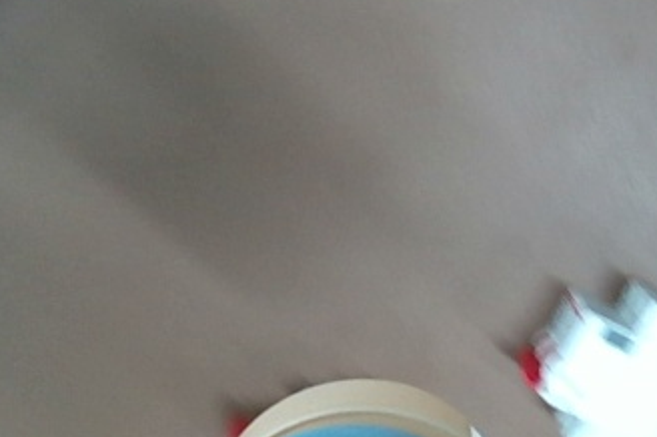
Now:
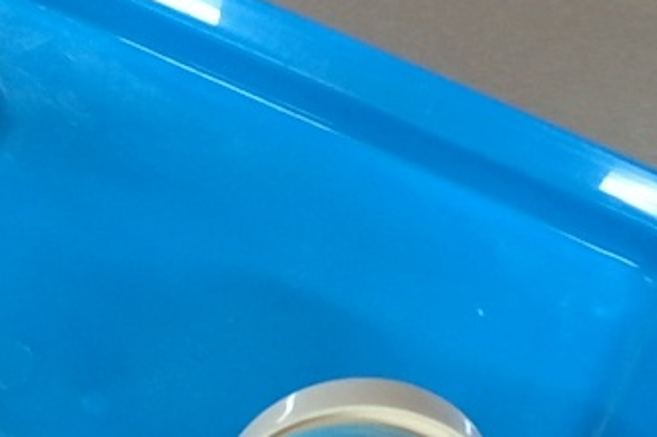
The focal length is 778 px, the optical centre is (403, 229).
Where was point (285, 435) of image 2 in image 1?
moved
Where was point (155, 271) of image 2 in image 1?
out of view
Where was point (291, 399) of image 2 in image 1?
moved
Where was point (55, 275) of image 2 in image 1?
out of view
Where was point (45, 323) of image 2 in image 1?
out of view
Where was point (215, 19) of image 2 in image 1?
out of view
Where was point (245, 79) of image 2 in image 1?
out of view
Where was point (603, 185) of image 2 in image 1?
out of view
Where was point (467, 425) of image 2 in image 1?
moved
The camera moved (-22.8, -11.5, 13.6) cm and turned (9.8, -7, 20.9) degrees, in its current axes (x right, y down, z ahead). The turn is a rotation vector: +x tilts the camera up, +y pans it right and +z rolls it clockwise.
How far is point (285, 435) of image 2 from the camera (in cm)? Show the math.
In image 1: it moved, so can't triangulate
Depth by eye ≈ 13.7 cm
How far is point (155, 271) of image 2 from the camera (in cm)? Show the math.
In image 1: out of view, so can't triangulate
Depth by eye ≈ 23.6 cm
